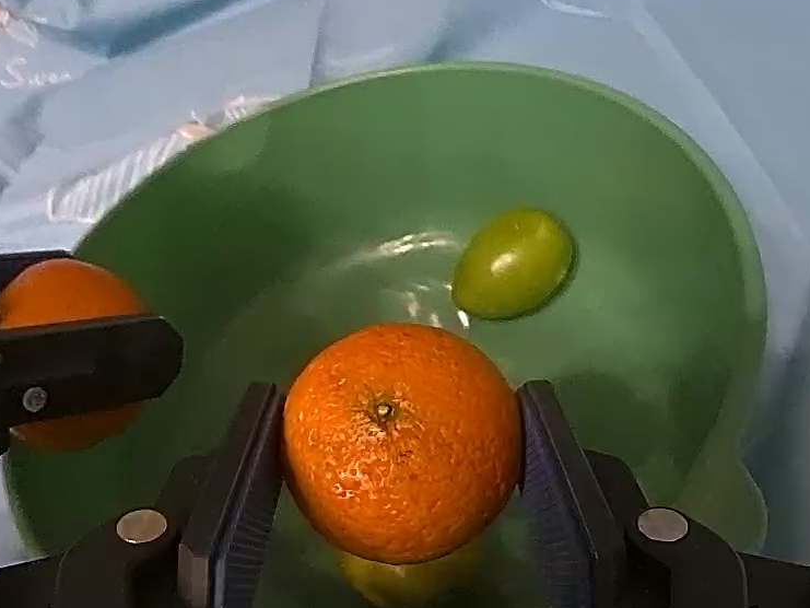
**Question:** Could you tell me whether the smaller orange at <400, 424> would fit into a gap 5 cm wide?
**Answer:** Yes

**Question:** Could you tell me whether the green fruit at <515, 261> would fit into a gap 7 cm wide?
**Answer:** Yes

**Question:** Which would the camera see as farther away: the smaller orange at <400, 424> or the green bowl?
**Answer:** The green bowl

